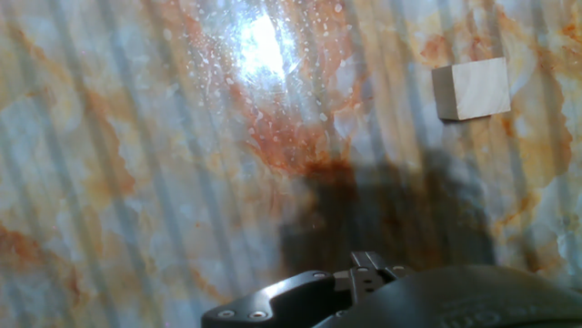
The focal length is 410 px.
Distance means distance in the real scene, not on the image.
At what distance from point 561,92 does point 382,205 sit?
0.214 meters

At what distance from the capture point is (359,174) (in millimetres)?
428

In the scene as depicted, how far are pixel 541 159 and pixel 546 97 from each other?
0.065m

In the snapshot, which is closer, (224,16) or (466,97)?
(466,97)

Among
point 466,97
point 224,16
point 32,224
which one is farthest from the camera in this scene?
point 32,224

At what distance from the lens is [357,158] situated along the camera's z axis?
16.74 inches

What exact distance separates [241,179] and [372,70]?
0.565 feet

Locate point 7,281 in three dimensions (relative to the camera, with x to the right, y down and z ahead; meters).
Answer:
(-0.306, 0.123, 0.434)

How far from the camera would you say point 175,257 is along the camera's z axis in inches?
17.14

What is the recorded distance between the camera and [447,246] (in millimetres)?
443

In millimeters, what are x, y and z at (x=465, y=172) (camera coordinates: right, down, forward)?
(176, 7, 431)

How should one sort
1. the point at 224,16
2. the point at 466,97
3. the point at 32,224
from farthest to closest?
the point at 32,224
the point at 224,16
the point at 466,97

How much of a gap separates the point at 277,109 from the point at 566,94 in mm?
294

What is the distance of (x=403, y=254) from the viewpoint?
0.443 m

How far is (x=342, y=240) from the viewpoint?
43.8 centimetres

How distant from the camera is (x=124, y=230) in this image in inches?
16.92

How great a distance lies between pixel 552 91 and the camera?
42.0 centimetres

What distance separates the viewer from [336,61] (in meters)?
0.409

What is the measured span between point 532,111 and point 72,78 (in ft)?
1.516

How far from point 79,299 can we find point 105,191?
0.399 feet

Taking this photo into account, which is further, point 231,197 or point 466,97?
point 231,197

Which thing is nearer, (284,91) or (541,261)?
(284,91)

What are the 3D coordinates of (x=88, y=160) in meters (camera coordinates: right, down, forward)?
(-0.211, -0.005, 0.418)
